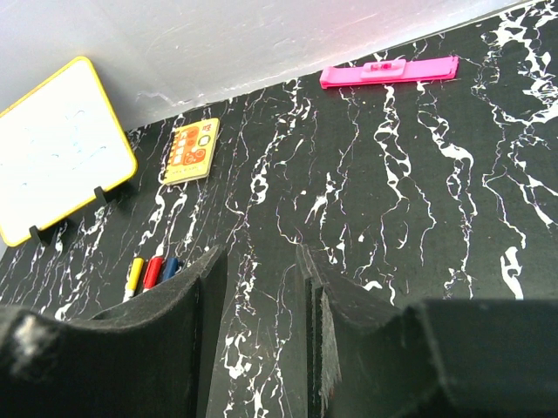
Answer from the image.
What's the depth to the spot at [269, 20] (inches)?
17.5
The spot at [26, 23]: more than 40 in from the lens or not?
no
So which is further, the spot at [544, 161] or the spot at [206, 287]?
spot at [544, 161]
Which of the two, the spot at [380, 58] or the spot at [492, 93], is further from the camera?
spot at [380, 58]
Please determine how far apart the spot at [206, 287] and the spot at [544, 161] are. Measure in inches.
12.4
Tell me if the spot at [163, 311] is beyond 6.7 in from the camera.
no
